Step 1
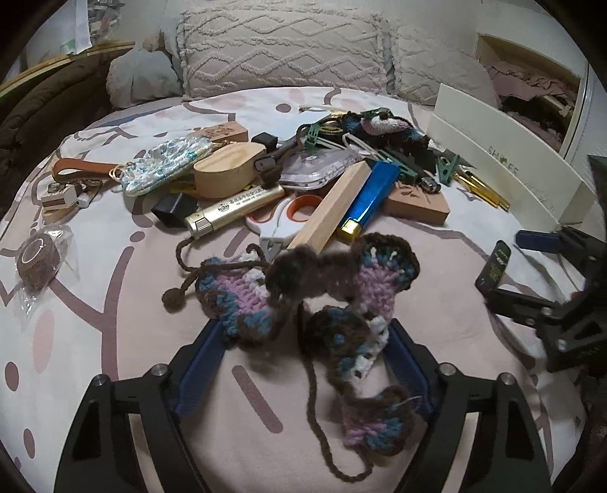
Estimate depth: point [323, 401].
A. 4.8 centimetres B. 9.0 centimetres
B
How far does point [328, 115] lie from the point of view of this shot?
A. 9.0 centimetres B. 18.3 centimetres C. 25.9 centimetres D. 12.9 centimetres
C
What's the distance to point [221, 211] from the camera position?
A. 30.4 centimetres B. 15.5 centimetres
B
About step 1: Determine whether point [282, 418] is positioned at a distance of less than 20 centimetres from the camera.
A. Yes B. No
A
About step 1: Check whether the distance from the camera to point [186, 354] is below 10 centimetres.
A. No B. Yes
B
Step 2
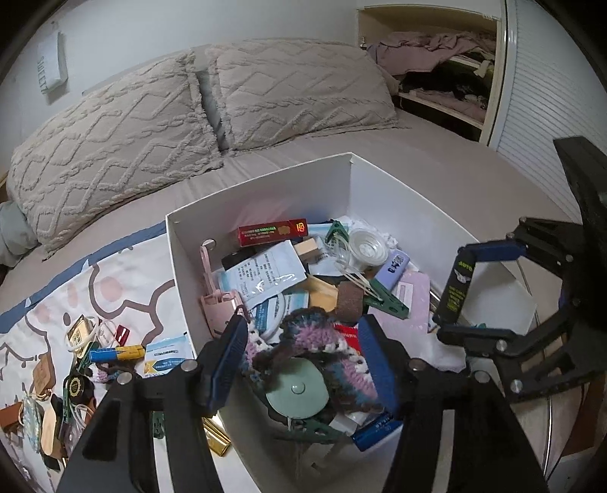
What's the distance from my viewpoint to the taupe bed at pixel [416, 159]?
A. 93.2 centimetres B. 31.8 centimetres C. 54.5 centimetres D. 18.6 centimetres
C
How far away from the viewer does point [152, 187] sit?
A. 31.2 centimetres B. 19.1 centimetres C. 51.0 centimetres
C
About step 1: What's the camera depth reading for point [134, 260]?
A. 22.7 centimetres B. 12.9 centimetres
B
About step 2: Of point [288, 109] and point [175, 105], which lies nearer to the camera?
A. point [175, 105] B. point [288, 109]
A
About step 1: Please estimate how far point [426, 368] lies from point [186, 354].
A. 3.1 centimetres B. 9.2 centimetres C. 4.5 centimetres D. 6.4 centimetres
B
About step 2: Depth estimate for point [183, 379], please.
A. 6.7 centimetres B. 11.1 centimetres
A
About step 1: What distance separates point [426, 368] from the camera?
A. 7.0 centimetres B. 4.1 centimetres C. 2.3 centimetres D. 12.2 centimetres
A
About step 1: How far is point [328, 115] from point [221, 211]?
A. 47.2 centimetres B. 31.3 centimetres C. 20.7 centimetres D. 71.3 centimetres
C
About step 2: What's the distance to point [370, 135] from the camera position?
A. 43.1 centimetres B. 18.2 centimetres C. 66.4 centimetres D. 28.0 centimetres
C
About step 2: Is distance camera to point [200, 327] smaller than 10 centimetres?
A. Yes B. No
B
